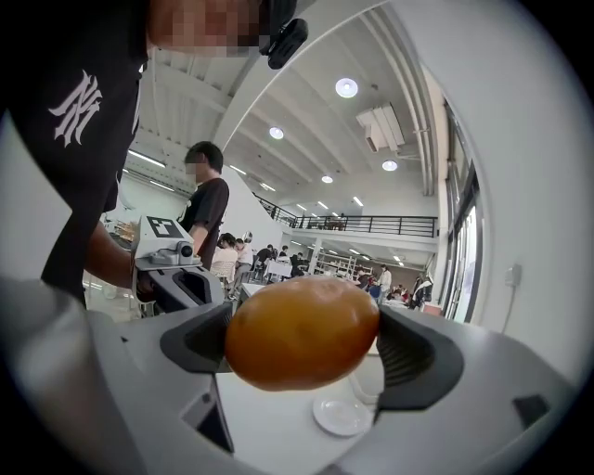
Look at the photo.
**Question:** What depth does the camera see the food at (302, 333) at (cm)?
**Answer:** 6.9cm.

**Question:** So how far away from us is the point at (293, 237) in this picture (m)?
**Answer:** 7.978m.

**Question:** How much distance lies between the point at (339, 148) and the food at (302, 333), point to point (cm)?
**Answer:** 625.3cm.

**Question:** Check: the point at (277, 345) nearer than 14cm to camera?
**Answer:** Yep.

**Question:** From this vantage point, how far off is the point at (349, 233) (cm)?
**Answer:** 608.5cm.

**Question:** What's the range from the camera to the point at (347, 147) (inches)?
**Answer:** 186.6in.

